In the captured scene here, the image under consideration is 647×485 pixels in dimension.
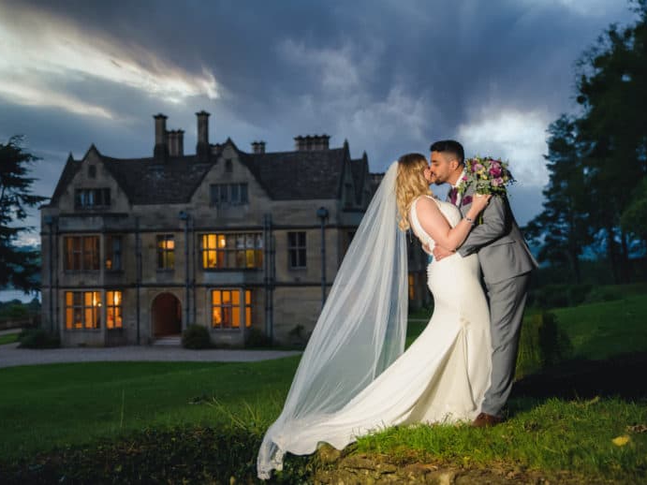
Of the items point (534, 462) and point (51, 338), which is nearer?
point (534, 462)

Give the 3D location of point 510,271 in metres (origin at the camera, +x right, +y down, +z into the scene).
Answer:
(1.66, 0.26, 5.50)

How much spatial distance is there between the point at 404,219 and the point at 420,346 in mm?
1248

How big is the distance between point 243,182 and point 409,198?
25372 millimetres

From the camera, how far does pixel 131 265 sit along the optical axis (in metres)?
31.7

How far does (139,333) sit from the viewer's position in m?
31.1

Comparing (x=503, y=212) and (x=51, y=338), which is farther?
(x=51, y=338)

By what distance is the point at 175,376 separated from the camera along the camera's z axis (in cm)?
1577

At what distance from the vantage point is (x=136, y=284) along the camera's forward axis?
31.6m

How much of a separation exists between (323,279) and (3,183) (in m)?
31.5

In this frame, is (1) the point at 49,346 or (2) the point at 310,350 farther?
(1) the point at 49,346

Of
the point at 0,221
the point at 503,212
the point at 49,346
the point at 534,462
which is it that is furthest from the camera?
the point at 0,221

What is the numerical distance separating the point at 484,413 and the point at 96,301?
2881cm

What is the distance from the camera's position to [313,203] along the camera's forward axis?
30.0m

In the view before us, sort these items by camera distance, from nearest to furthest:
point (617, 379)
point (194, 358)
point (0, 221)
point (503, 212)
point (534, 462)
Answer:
point (534, 462) → point (503, 212) → point (617, 379) → point (194, 358) → point (0, 221)

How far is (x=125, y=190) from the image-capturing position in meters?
32.1

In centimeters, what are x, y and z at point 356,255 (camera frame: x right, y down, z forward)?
(34, 13, 633)

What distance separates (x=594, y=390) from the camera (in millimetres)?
7316

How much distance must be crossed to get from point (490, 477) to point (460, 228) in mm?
2073

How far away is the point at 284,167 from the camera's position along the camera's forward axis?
32.0 metres

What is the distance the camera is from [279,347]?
2907 centimetres

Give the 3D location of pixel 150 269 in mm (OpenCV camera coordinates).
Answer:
(-8952, 1378, 31581)

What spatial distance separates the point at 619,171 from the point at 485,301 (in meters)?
28.4
